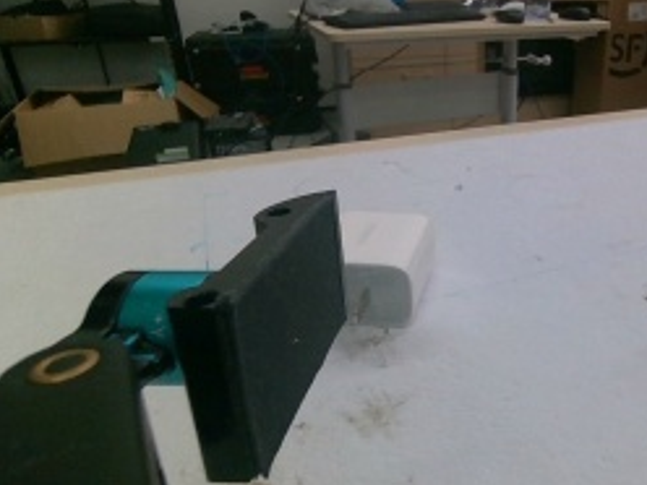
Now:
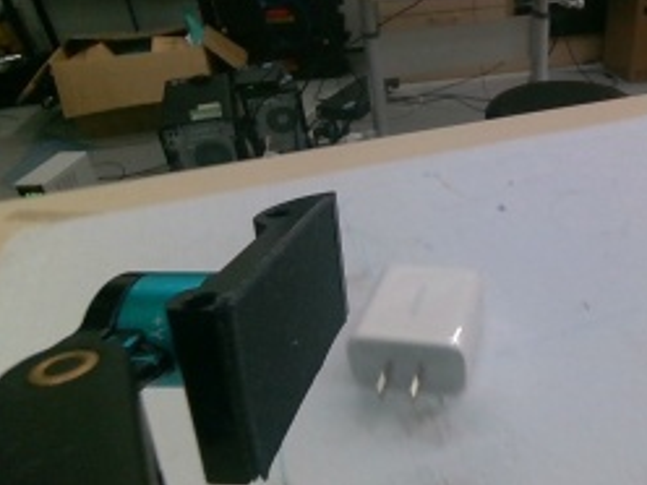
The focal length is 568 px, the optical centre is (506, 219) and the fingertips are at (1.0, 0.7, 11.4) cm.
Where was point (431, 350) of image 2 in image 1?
[377, 270]
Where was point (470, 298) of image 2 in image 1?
[420, 234]
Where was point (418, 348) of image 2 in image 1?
[364, 269]
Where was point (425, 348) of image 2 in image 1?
[371, 269]
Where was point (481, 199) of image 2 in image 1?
[439, 181]
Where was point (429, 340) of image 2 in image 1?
[375, 262]
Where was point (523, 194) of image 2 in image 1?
[480, 177]
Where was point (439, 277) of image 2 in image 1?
[390, 218]
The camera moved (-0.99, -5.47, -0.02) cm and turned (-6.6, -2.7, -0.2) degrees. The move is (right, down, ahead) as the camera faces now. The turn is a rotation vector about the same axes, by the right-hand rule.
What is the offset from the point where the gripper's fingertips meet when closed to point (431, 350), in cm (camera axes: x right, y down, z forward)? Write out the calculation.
In image 1: (377, 270)
Lens distortion: small
Without the rotation = (377, 270) rotated by (6.6, 2.7, 0.2) degrees = (405, 204)
Shift in y = 204 - 350 = -146 px
Pixels from centre = 204 - 219 = -15 px
Depth = (focal length * move down - pixels from centre * move ahead) / shift = (568 * (-5.47) - (-15) * (-0.02)) / (-146) = (-3106.96 - 0.3) / (-146) = -3107.26 / (-146) = 21.3 cm
Right of the camera = (x - centre x) * depth / focal length = (431 - 506) * 21.3 / 568 = -2.8 cm
Down from the camera = (y - centre y) * depth / focal length = (350 - 219) * 21.3 / 568 = 4.9 cm
Offset = (right, down, depth) - fingertips = (-2.8, 4.9, 21.3) - (1.0, 0.7, 11.4) = (-3.8, 4.2, 9.9) cm
Would closing now pinch that exact spot? no
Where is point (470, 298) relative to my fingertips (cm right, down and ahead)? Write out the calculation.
In image 1: (420, 234)
Lens distortion: small
Without the rotation = (420, 234) rotated by (6.6, 2.7, 0.2) degrees = (447, 168)
Shift in y = 168 - 298 = -130 px
Pixels from centre = 168 - 219 = -51 px
Depth = (focal length * move down - pixels from centre * move ahead) / shift = (568 * (-5.47) - (-51) * (-0.02)) / (-130) = (-3106.96 - 1.02) / (-130) = -3107.98 / (-130) = 23.9 cm
Right of the camera = (x - centre x) * depth / focal length = (470 - 506) * 23.9 / 568 = -1.5 cm
Down from the camera = (y - centre y) * depth / focal length = (298 - 219) * 23.9 / 568 = 3.3 cm
Offset = (right, down, depth) - fingertips = (-1.5, 3.3, 23.9) - (1.0, 0.7, 11.4) = (-2.5, 2.6, 12.5) cm
Would closing now pinch that exact spot? no
